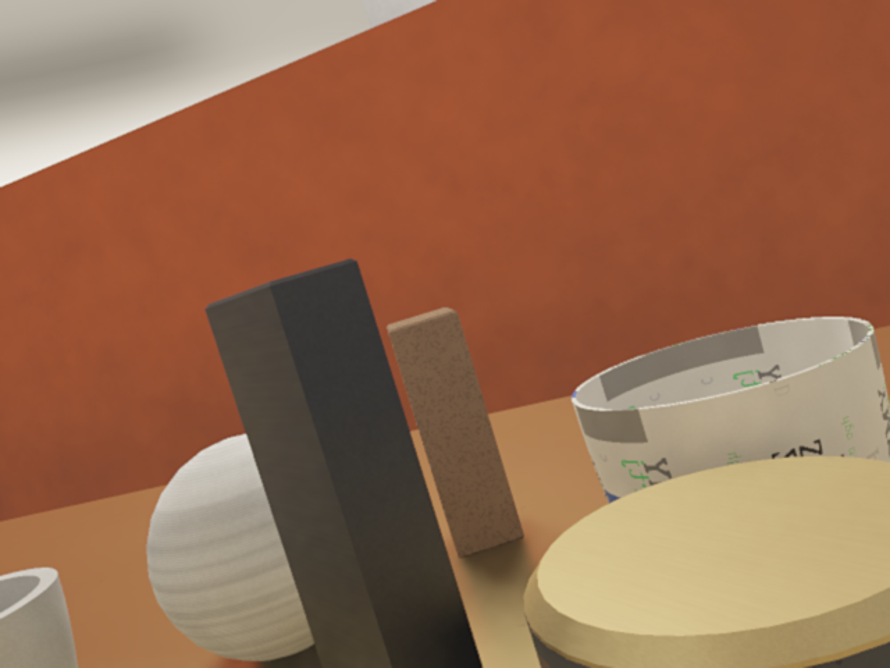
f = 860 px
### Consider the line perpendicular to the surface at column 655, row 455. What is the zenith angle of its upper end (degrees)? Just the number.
88

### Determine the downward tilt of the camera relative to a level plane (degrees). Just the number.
5

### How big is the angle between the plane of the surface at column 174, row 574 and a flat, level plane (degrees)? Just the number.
77

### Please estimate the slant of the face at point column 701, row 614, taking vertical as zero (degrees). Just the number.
90

